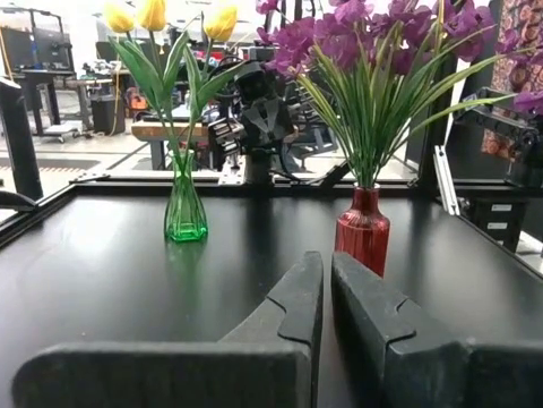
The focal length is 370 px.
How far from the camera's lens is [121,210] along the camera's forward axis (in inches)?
26.20

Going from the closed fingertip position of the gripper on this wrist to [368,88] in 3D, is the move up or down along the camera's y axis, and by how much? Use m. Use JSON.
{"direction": "up", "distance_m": 0.129}

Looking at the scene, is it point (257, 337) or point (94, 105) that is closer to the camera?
point (257, 337)

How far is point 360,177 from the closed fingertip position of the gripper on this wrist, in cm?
29.1

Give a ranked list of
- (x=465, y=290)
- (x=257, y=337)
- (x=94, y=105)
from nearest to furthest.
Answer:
(x=257, y=337) → (x=465, y=290) → (x=94, y=105)

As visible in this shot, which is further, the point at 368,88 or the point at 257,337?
the point at 368,88

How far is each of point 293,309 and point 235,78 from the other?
0.560m

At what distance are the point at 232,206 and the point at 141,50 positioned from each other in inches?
12.47

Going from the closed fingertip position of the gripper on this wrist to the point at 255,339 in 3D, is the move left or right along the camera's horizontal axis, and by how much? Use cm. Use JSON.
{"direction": "left", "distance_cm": 2.0}

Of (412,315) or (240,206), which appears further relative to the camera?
(240,206)

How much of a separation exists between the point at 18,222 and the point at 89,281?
22.8 centimetres

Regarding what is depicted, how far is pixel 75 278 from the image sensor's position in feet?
1.493

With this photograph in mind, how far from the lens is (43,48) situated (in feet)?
16.058

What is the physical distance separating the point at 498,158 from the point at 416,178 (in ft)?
8.405

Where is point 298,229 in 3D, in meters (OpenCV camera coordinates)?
(0.044, 0.041, 0.594)

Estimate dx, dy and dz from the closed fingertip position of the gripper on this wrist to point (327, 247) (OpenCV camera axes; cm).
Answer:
(6.5, 4.4, 42.4)

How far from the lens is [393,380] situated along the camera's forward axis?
5.7 cm

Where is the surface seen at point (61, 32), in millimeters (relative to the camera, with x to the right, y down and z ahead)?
(-2754, -2257, 5000)

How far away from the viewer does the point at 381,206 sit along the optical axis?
69.5 centimetres

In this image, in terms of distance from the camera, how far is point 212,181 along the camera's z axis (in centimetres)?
79.3

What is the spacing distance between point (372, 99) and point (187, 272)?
0.301 meters

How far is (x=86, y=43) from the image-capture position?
513.2 cm

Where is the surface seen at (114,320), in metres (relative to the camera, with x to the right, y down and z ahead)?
(-0.158, 0.118, 0.380)

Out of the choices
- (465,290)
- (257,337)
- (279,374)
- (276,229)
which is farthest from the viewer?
(276,229)

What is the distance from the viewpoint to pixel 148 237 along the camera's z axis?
565 millimetres

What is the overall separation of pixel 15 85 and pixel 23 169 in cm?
49.9

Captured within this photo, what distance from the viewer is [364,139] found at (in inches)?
14.53
